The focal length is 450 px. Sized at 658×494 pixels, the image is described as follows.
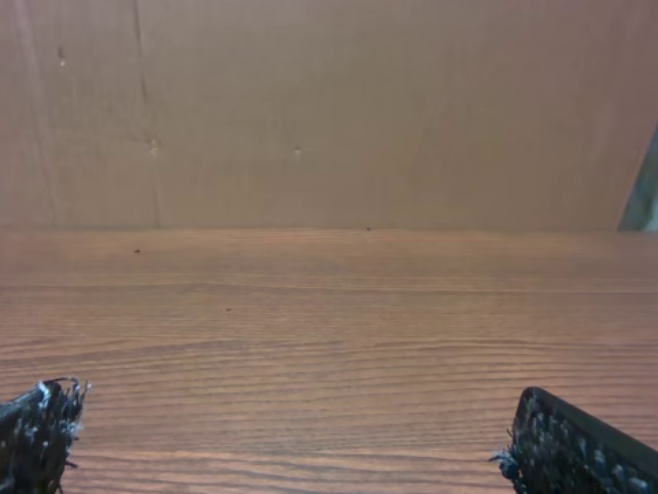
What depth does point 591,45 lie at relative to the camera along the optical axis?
0.560 m

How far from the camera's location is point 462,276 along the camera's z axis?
524 millimetres

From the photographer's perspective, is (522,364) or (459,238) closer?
(522,364)

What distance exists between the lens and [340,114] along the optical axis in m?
0.576

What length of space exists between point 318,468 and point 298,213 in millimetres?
392

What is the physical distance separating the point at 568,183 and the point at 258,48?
45.6cm

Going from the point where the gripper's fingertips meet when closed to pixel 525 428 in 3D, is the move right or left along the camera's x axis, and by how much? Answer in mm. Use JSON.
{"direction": "right", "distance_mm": 46}

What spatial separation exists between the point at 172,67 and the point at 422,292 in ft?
1.327

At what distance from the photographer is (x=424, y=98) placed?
1.883ft

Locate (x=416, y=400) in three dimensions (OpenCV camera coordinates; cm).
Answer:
(6.6, 11.8, 34.7)

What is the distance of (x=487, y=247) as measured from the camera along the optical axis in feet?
1.971

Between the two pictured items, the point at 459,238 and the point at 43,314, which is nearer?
the point at 43,314

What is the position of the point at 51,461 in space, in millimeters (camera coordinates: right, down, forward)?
(-55, 42, 84)

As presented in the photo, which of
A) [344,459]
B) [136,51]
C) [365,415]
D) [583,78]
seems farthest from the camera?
[583,78]

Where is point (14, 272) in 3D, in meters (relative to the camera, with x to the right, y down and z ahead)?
(-0.368, 0.030, 0.494)

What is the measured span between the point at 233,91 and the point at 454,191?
32.6cm

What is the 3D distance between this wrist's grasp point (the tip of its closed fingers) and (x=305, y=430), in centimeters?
24.1

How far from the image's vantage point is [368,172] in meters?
0.610

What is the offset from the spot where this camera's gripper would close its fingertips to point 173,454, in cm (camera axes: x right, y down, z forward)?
(-9.8, 10.5, 19.6)

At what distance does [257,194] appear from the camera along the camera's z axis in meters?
0.612

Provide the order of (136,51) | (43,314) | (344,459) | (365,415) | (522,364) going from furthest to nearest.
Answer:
(136,51)
(43,314)
(522,364)
(365,415)
(344,459)

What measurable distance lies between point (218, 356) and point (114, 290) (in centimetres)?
16.9

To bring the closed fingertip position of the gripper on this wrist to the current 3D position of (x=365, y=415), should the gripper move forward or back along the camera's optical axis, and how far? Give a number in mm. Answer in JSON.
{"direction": "forward", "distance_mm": 236}

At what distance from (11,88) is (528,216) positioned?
0.714 meters

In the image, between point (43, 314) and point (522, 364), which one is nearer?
point (522, 364)

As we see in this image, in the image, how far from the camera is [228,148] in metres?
0.584

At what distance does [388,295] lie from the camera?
483mm
